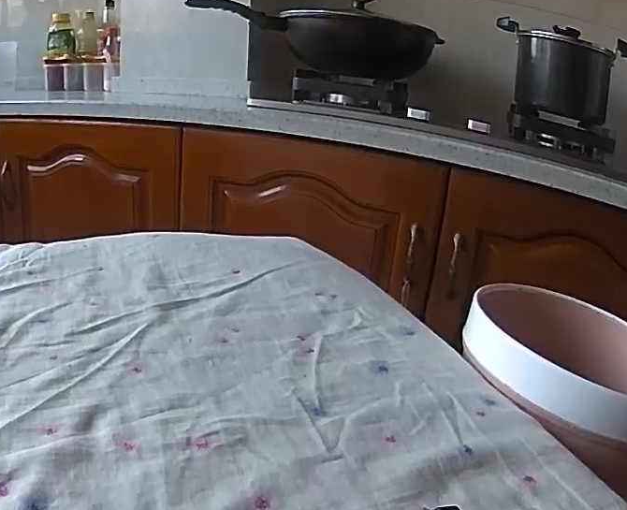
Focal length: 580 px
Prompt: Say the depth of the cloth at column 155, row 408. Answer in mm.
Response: 295 millimeters

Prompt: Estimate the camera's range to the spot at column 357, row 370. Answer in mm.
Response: 368 millimeters

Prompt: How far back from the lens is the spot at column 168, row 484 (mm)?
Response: 239 millimeters

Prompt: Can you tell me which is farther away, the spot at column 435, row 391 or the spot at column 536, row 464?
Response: the spot at column 435, row 391

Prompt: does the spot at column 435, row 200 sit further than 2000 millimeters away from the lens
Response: no

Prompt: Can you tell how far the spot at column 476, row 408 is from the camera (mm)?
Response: 341 millimeters

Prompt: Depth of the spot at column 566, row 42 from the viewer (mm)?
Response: 977 millimeters

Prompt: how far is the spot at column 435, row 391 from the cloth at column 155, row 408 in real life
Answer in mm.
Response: 174 millimeters

